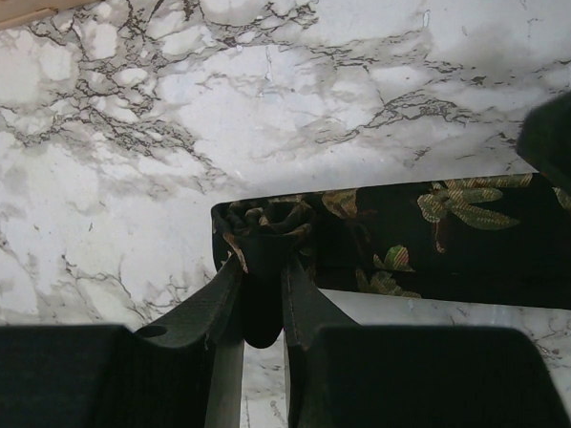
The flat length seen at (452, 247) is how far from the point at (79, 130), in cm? about 23.1 cm
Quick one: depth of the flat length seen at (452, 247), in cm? about 14.7 cm
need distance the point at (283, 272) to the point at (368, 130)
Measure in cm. about 8.5 cm
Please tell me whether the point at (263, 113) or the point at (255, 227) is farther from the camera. the point at (263, 113)
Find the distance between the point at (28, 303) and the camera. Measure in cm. about 27.9 cm
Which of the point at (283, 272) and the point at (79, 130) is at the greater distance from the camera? the point at (79, 130)
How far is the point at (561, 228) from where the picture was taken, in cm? about 13.2 cm
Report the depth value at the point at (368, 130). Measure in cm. about 17.1 cm
